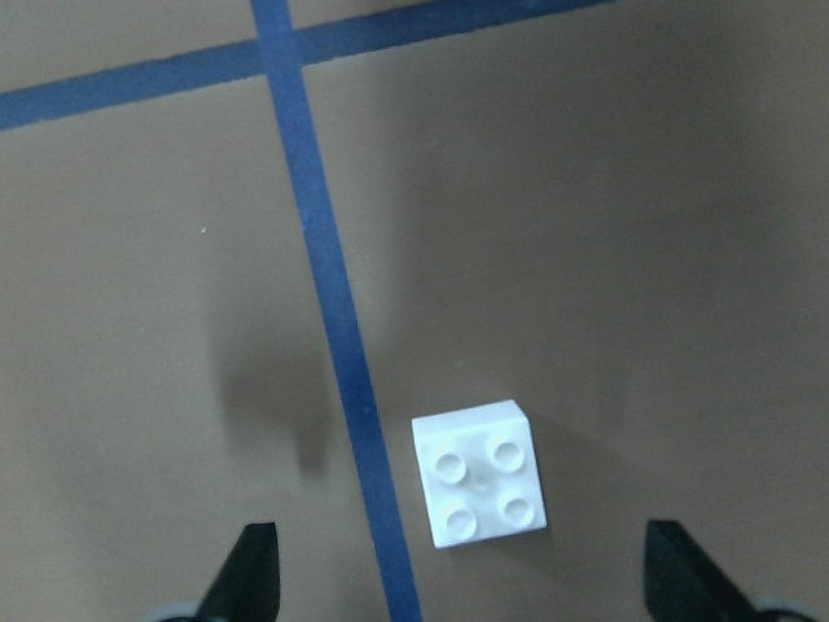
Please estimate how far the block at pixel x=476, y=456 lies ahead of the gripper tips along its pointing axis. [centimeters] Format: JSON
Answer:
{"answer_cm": 0.8}
